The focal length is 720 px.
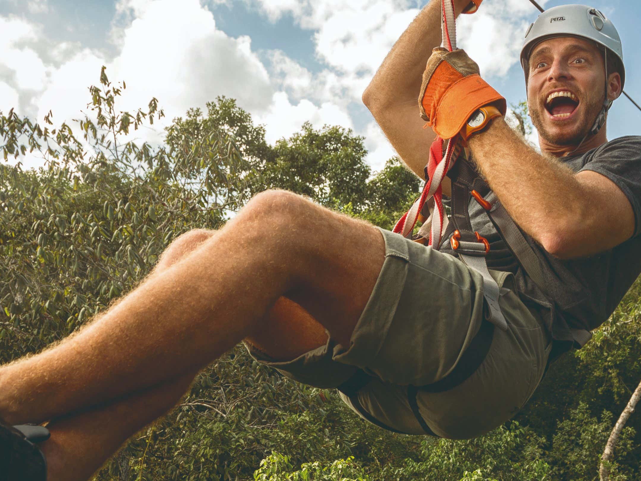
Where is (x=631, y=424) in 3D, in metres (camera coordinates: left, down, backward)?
(-7.71, 4.58, -16.96)

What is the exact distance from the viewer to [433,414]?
156 cm

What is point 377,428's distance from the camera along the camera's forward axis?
12.6 metres

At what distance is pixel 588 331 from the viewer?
5.53 feet

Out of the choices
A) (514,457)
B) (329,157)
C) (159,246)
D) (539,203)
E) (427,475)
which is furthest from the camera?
(329,157)

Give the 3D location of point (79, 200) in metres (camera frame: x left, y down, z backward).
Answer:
(2.61, -0.44, -8.25)

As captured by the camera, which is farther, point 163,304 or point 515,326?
point 515,326

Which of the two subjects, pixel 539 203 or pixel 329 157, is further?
pixel 329 157

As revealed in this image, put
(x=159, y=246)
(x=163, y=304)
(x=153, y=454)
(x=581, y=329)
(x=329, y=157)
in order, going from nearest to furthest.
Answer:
(x=163, y=304) < (x=581, y=329) < (x=159, y=246) < (x=153, y=454) < (x=329, y=157)

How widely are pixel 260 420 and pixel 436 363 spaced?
7.23 meters

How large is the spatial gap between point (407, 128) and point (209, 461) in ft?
21.2

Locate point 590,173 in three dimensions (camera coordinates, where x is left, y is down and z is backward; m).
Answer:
(-0.60, -0.15, -1.52)

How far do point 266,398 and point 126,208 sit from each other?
8.57ft

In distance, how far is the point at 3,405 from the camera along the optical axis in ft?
4.06

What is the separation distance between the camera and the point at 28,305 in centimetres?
773

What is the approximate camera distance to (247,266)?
120 cm

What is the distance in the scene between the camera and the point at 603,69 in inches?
76.9

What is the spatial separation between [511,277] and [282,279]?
2.04 feet

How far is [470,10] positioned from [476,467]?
10144 millimetres

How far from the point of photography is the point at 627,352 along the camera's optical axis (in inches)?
578

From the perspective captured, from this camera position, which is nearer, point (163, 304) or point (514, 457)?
point (163, 304)

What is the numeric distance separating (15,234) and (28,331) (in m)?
1.04

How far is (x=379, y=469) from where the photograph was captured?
11.2m
